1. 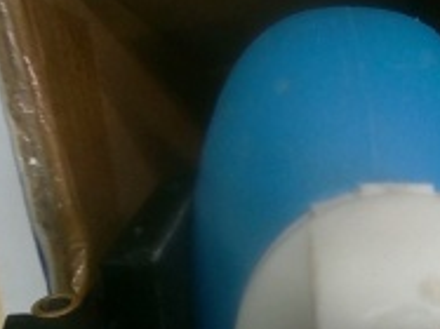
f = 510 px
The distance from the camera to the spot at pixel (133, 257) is 0.07 meters.
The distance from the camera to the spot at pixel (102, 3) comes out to 0.12 meters.
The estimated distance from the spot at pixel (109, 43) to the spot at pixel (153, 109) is 0.02 meters.
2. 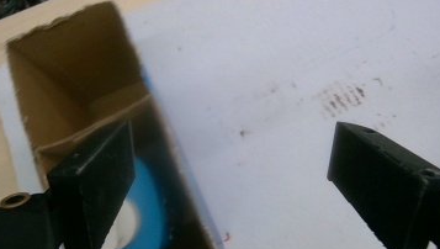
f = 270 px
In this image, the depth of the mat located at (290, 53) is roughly 0.40 meters.
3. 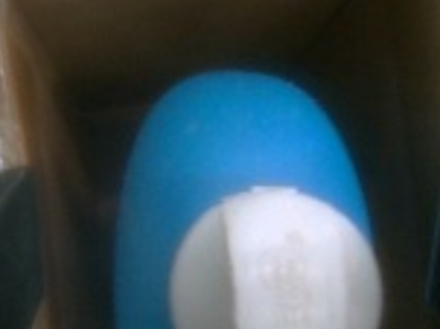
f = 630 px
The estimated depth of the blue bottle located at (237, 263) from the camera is 0.11 meters.
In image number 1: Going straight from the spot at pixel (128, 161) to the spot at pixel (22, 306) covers 0.21 meters.
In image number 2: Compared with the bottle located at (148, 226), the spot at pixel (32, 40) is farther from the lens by 0.05 meters.
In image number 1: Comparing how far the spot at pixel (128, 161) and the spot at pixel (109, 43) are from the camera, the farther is the spot at pixel (109, 43).
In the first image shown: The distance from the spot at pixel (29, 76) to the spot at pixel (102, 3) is 0.04 meters.
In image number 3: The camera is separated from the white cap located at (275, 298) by 0.10 meters.
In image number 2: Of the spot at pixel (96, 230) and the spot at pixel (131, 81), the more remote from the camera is the spot at pixel (131, 81).
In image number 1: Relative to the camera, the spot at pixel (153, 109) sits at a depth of 0.14 meters.
